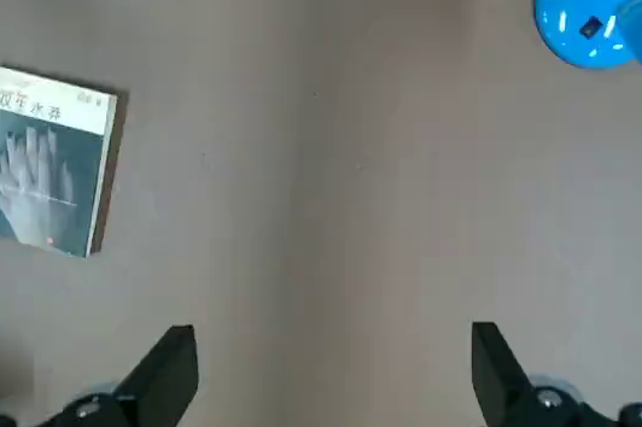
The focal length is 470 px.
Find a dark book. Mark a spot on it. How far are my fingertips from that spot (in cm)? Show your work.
Where the fingertips would meet: pixel (337, 326), depth: about 15.6 cm
Dark book: pixel (44, 135), depth: about 57.3 cm
Ahead = object depth - fingertip depth = 57.3 - 15.6 = 41.7 cm
Right of the fingertips: about -38.6 cm
Down from the fingertips: about -8.8 cm
Straight-line distance = sqrt(ahead^2 + right^2 + down^2) = sqrt(41.7^2 + (-38.6)^2 + (-8.8)^2) = 57.5 cm
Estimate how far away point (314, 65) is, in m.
0.55
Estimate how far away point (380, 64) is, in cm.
54.5
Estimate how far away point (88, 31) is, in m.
0.57
